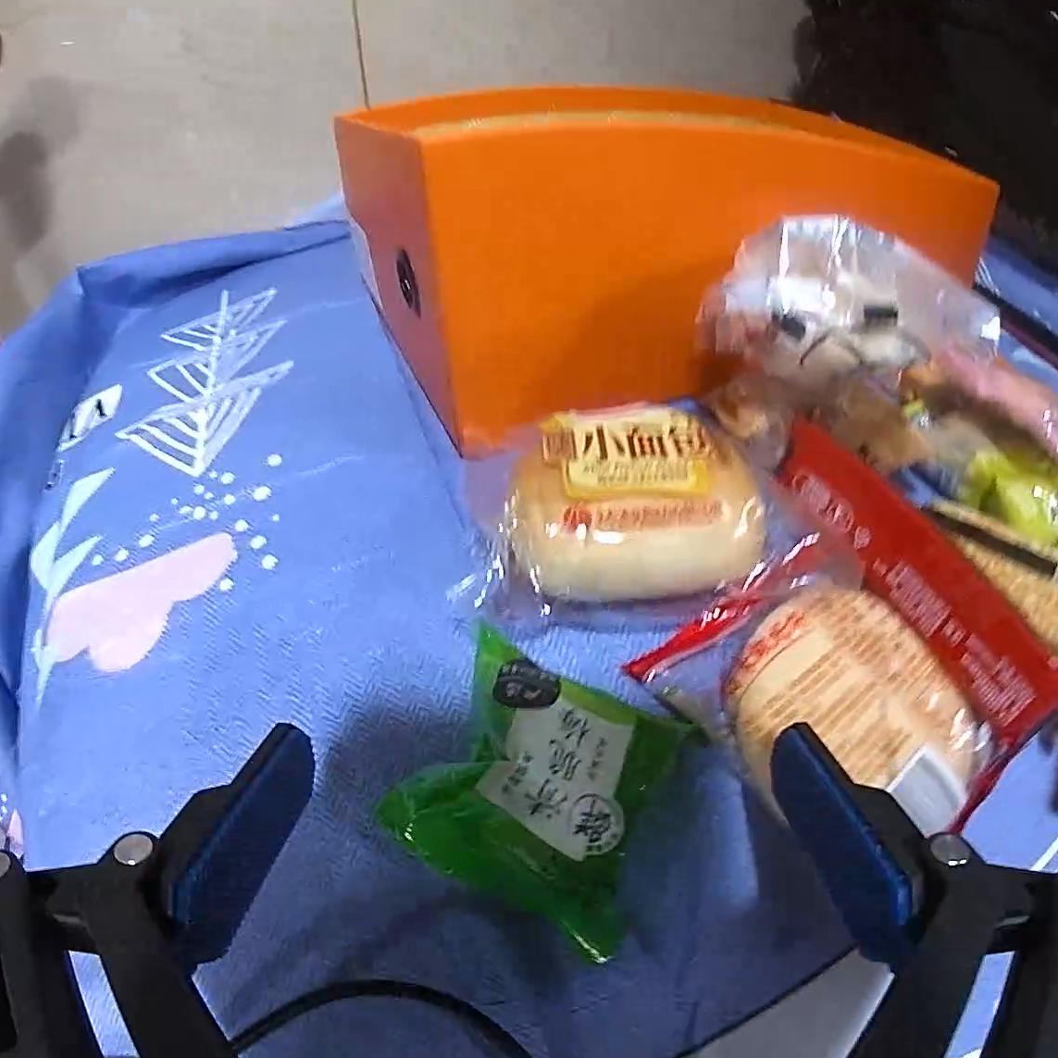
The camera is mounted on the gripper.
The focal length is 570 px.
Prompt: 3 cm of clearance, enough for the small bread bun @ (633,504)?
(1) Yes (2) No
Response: 2

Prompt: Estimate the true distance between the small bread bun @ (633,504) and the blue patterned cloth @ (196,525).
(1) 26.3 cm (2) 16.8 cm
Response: 2

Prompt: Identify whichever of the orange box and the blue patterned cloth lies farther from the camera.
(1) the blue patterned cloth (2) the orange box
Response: 1

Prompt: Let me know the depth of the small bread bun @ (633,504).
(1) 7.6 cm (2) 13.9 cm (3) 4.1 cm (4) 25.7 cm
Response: 2

